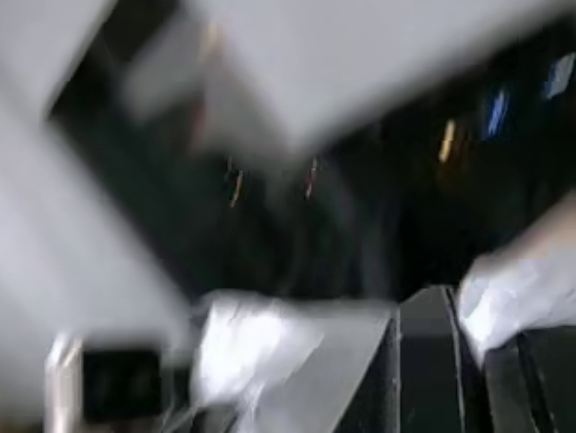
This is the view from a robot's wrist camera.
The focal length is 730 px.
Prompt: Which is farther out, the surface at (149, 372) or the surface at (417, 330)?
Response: surface at (149, 372)

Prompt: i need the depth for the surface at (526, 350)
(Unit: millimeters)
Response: 76

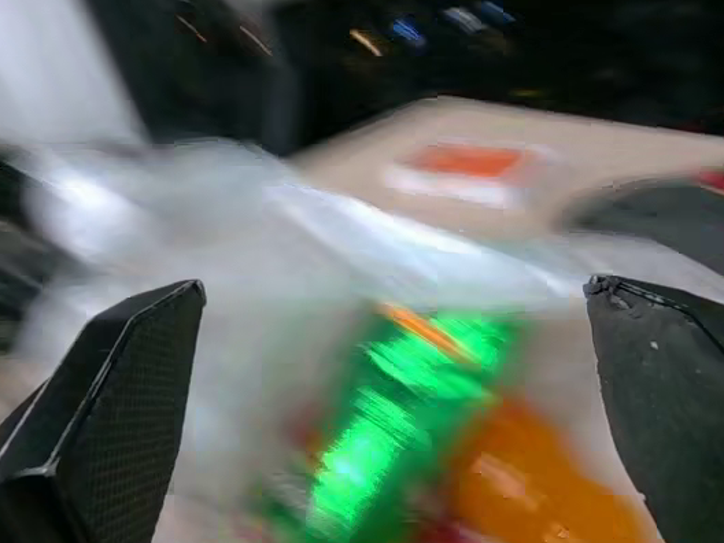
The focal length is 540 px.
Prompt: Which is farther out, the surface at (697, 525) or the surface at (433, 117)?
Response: surface at (433, 117)

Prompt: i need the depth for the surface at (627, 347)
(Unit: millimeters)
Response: 88

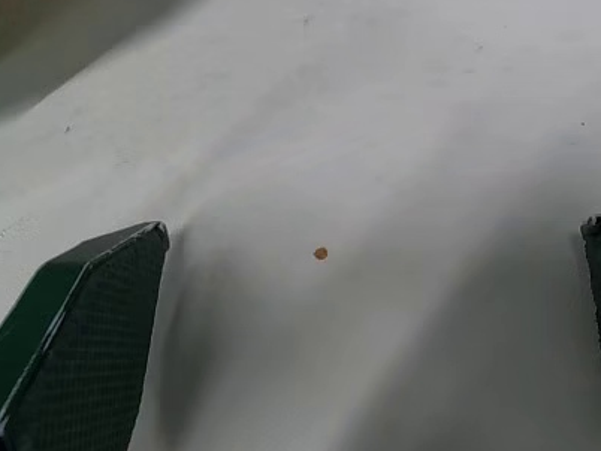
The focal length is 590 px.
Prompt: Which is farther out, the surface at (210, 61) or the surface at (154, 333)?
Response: surface at (210, 61)

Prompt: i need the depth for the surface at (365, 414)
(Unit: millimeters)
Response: 93

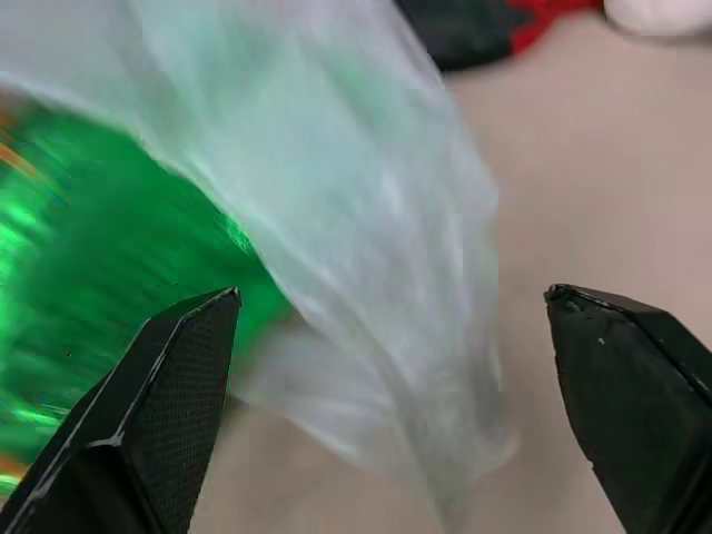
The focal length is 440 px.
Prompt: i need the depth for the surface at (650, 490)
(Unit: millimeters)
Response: 65

